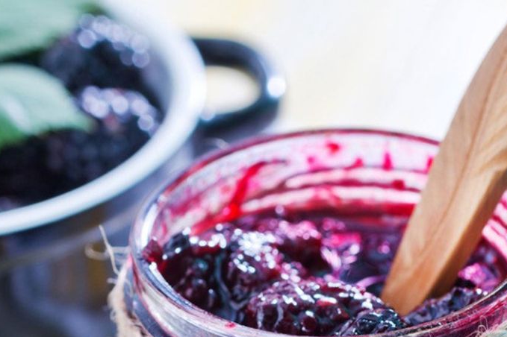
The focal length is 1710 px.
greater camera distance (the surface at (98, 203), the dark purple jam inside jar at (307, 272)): surface at (98, 203)
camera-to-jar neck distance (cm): 32.4
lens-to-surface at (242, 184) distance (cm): 31.9
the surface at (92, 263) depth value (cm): 38.5
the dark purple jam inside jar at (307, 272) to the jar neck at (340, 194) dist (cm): 2.6
